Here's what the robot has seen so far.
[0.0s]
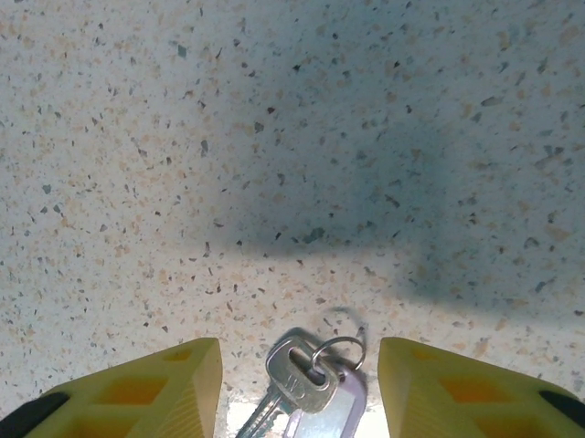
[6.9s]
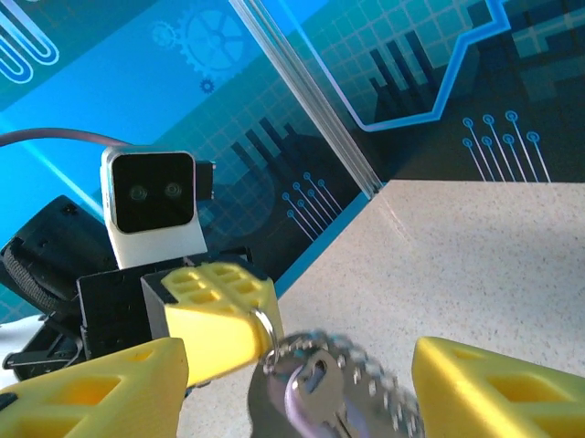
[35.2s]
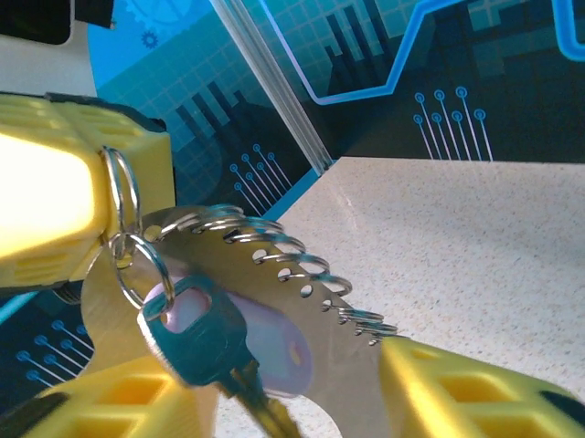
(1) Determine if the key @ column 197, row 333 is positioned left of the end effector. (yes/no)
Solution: yes
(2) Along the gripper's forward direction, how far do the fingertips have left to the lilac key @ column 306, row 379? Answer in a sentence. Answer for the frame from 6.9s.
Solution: The lilac key @ column 306, row 379 lies ahead of the gripper tips, along the gripper axis, by 1.4 cm.
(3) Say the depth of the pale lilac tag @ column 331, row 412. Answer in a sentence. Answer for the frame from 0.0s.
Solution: Seen from the camera, the pale lilac tag @ column 331, row 412 lies at a depth of 12.0 cm.
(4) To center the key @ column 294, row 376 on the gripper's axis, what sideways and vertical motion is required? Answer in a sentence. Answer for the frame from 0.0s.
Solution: The planar move that aligns the end effector with the key @ column 294, row 376 is 0.1 cm left and 2.9 cm down.
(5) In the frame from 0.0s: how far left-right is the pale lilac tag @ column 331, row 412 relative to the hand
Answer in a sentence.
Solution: The side-to-side move that centers the gripper on the pale lilac tag @ column 331, row 412 is 1.1 cm right.
